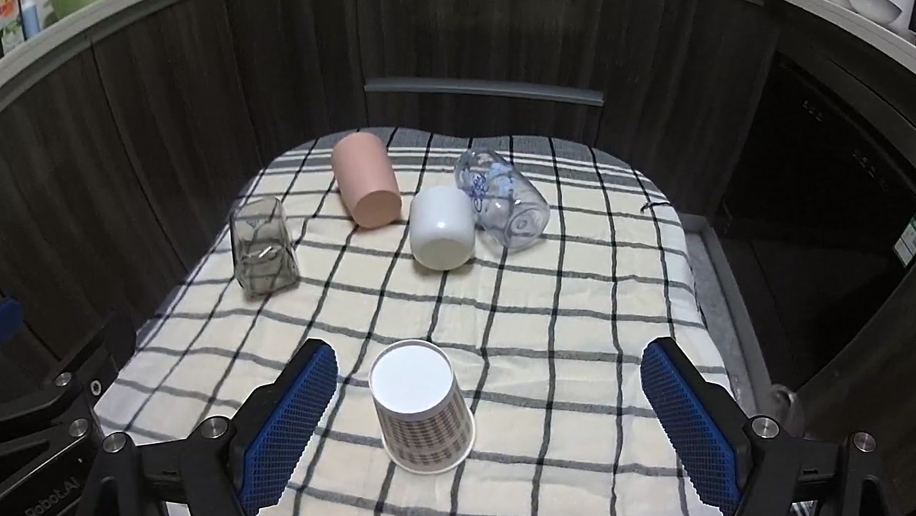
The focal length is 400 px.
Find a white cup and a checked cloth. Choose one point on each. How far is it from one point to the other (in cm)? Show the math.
White cup: at (440, 227), depth ~ 38.0 cm
Checked cloth: at (548, 305), depth ~ 38.6 cm
Gap across the image ~ 12.9 cm
Depth gap = 38.6 - 38.0 = 0.6 cm
Distance = sqrt(gap across the image**2 + depth gap**2) = sqrt(12.9**2 + 0.6**2) = 12.9 cm
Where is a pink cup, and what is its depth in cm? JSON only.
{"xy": [365, 188], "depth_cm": 42.5}
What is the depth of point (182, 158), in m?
0.746
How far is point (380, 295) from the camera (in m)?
0.386
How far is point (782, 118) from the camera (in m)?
0.722
